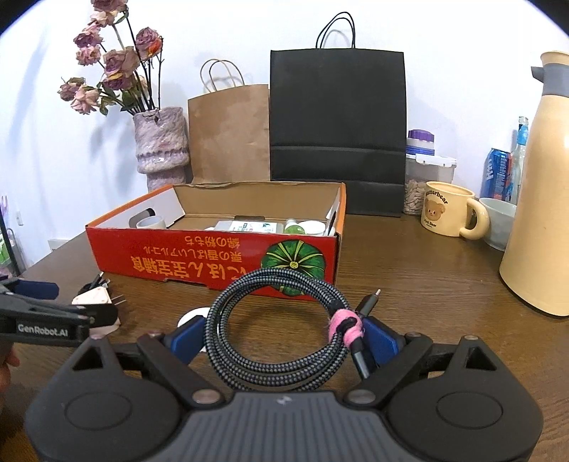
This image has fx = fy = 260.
Now determine: the bear mug near <448, 213> or the red cardboard box near <213, 255>, which is farther from the camera? The bear mug
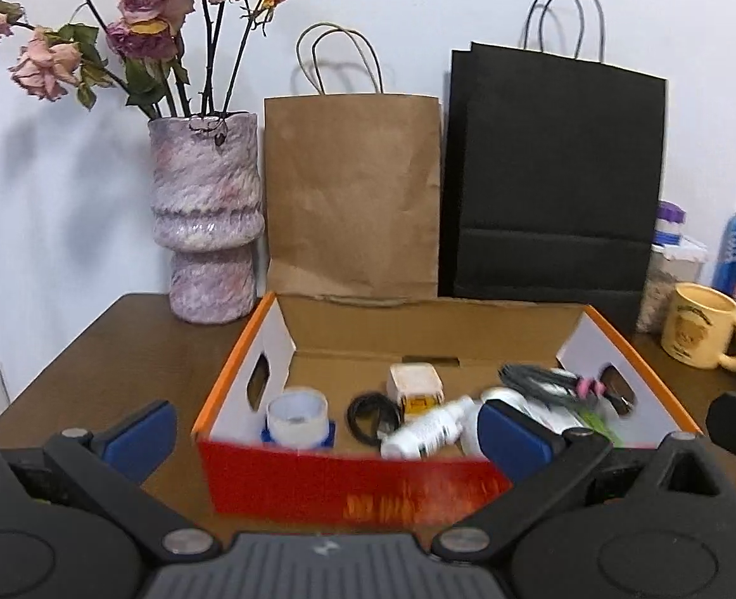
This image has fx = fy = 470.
Now determine: the red box near <349, 489> or the white bottle near <430, 425>, which is farther from the camera? The white bottle
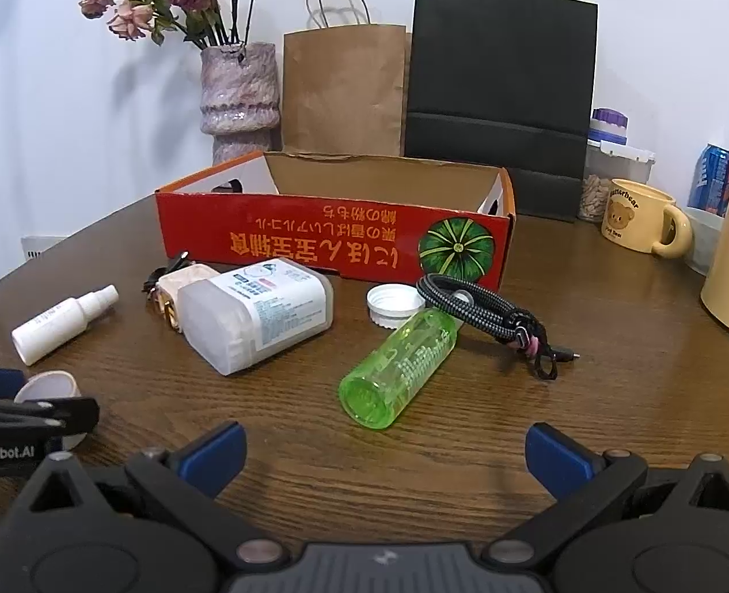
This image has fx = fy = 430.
Now determine: the spot at pixel <452, 384> or the yellow mug near <640, 217>, which is farther from the camera? The yellow mug near <640, 217>
